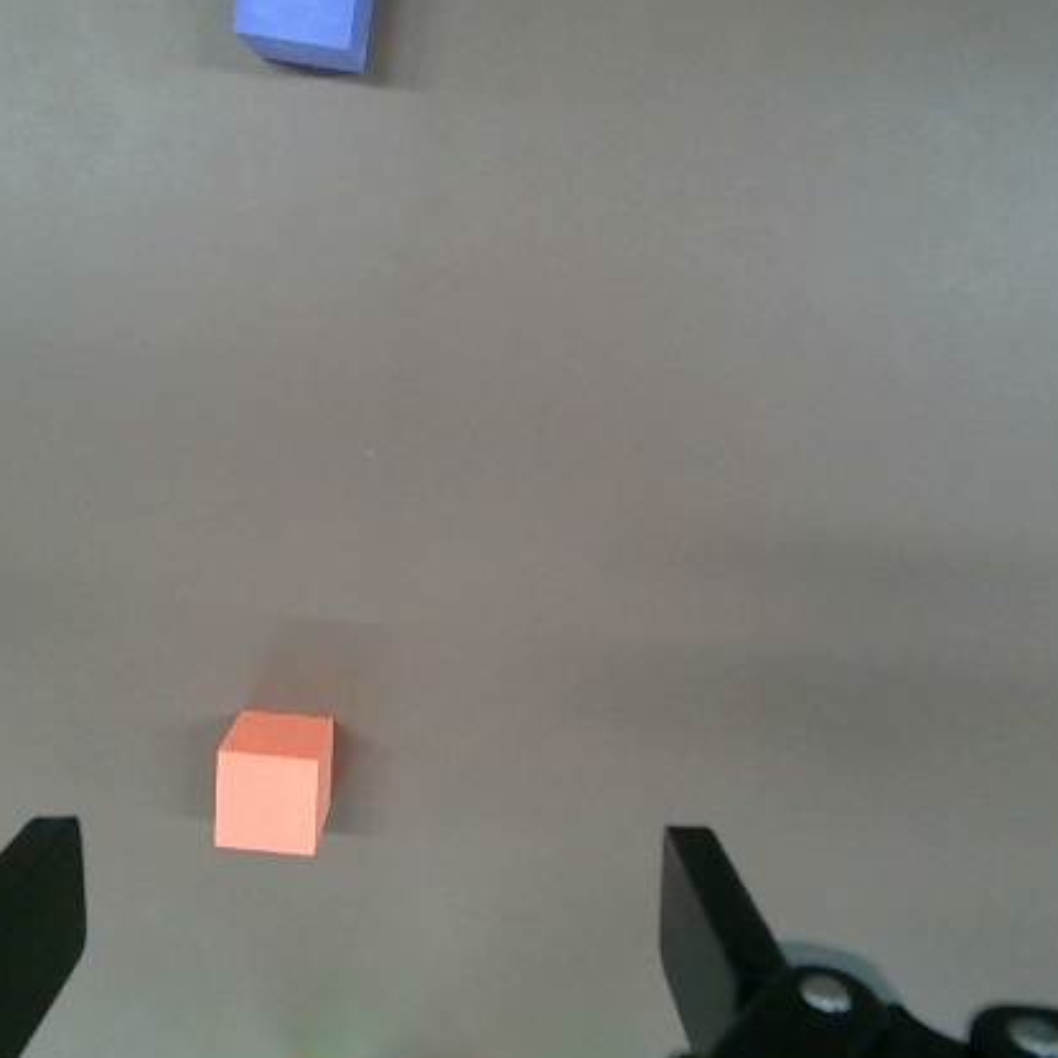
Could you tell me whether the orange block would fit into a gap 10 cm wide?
Yep
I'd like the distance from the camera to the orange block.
58 cm
